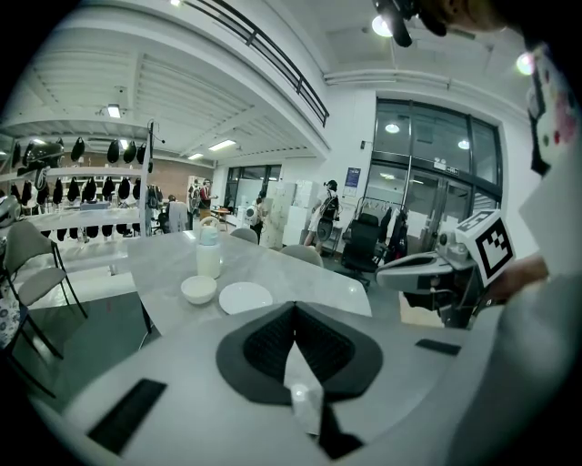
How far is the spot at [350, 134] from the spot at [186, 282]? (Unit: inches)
About 152.5 in.
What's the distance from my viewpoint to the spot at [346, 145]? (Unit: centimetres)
About 278.1 cm from the camera.
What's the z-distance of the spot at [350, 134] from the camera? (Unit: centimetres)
Close to 269.7 cm.
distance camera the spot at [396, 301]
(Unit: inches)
The camera is 62.6 in from the spot at [396, 301].
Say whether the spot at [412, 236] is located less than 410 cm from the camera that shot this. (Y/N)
Y.
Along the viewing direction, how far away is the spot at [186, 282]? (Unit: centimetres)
It's 32.6 cm away.
